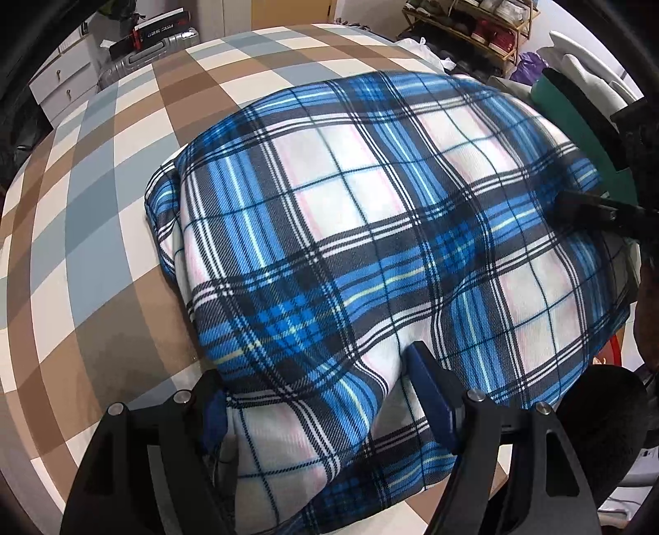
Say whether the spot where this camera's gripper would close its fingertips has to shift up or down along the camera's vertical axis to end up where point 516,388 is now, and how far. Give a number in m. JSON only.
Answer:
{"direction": "down", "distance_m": 0.026}

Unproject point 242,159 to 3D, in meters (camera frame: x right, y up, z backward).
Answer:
(-0.039, 0.054, -0.100)

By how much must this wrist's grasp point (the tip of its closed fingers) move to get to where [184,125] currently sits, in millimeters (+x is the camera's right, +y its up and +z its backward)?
(-128, 171, -36)

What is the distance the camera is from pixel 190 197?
94 mm

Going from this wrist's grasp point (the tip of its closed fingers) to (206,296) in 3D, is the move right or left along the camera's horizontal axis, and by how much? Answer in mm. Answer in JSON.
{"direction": "left", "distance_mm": 45}

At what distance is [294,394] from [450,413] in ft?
0.17

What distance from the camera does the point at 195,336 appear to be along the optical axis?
4.54 inches

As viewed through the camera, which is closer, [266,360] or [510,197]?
[266,360]

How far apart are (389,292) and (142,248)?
0.14 meters

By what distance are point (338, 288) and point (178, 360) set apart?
90 mm

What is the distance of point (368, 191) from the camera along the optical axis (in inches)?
4.29

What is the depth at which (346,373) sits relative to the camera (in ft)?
0.30

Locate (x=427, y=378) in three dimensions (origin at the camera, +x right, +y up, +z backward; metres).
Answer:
(0.036, -0.036, -0.084)

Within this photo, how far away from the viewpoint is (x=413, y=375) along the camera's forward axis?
9.8 centimetres

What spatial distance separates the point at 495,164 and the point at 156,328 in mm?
219

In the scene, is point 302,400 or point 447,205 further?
point 447,205

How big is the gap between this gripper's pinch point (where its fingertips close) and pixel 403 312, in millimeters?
44

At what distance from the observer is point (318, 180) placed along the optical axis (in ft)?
0.34

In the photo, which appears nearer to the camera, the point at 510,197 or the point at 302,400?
the point at 302,400

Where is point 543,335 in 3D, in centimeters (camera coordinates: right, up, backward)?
(12.2, -3.2, -10.5)

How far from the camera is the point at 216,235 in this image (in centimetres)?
9.1

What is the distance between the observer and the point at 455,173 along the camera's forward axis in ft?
0.40

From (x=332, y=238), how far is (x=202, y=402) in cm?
7.7

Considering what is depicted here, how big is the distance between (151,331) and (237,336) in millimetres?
71

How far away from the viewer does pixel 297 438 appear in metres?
0.08
